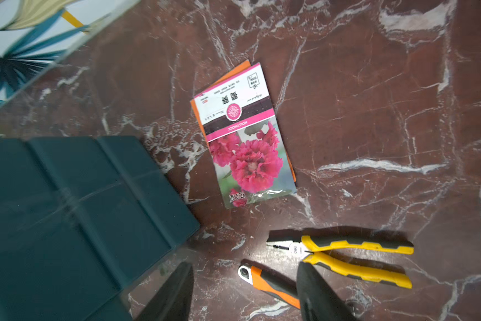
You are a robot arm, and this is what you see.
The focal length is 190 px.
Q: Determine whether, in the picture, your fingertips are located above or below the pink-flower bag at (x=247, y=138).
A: below
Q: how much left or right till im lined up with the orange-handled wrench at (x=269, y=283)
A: 0.038 metres to the right
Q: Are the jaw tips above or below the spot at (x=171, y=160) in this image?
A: below
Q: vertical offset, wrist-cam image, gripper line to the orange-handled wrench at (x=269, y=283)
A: 0.193 metres down
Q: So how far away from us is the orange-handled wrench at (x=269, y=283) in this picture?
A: about 0.288 metres
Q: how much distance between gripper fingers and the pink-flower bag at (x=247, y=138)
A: about 0.207 metres
